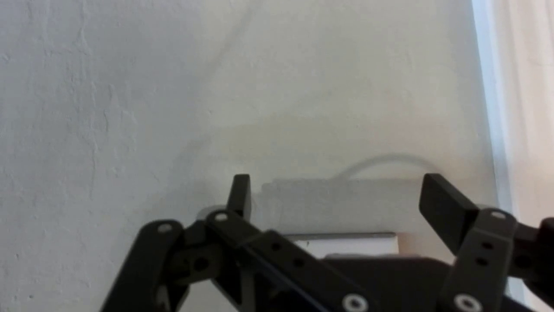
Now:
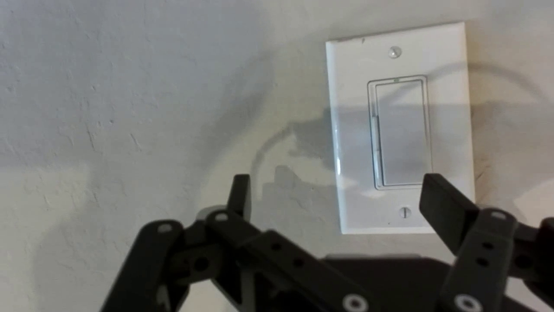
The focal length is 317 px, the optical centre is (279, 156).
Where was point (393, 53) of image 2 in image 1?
hidden
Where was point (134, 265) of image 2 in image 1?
on the gripper
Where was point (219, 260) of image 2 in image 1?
on the gripper
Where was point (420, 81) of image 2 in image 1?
hidden
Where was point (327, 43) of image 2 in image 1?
hidden
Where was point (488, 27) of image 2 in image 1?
[420, 242]
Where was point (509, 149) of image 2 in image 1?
out of view
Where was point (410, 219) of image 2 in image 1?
out of view
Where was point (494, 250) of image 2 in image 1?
on the gripper
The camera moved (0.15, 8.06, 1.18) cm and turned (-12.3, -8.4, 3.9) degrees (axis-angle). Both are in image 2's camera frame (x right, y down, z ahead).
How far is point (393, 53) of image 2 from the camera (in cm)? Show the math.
Same point in image 1: hidden, so can't triangulate
Depth ≈ 19.1 cm
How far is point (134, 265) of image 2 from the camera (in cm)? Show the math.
Same point in image 1: it moves with the camera, so can't triangulate
Depth ≈ 8.9 cm
